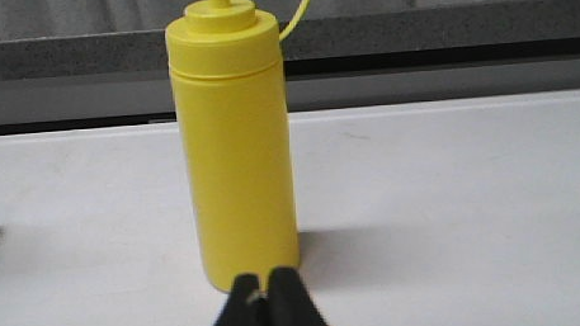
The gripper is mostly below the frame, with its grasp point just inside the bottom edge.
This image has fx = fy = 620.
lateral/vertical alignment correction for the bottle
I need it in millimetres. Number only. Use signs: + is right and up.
[-25, +0]

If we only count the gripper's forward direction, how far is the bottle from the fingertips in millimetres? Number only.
219

